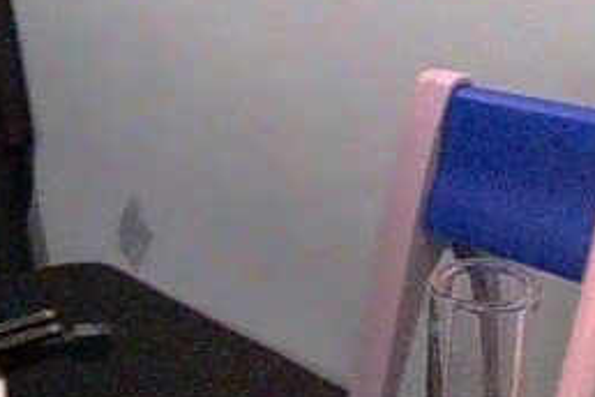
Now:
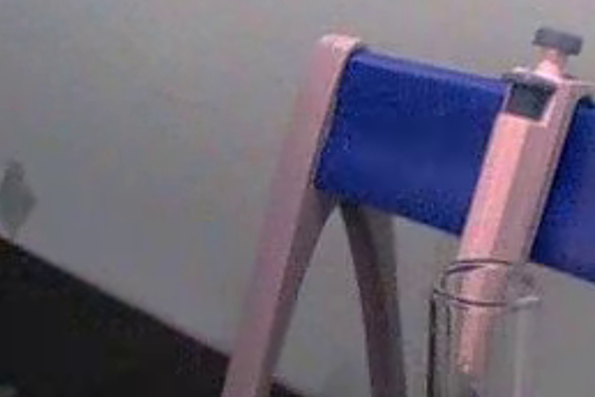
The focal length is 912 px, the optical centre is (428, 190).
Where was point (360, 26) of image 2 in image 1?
[463, 52]
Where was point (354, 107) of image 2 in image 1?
[460, 143]
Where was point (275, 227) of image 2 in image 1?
[384, 272]
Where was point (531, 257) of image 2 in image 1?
out of view
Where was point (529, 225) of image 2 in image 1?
out of view
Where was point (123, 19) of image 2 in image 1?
[227, 55]
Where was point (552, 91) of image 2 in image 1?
out of view
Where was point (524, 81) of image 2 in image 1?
out of view
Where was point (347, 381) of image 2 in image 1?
out of view
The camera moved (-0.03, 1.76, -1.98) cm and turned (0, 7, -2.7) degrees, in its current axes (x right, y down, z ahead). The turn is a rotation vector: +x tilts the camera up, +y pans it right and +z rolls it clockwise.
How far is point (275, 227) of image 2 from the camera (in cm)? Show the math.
Match in image 1: (384, 272)
Lens distortion: small
With the camera's turn undone = (384, 272) rotated by (0, -7, 2.7) degrees = (267, 268)
Parallax in y = 268 - 227 = 41 px
Pixels from centre = 268 - 190 = 78 px
Depth = (focal length × move down - pixels from centre × move ahead) / parallax = (912 × 1.76 - 78 × (-1.98)) / 41 = (1605.12 - (-154.44)) / 41 = 1759.56 / 41 = 42.9 cm
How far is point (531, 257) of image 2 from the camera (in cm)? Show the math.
Match in image 1: out of view, so can't triangulate
Depth by eye ≈ 35.8 cm
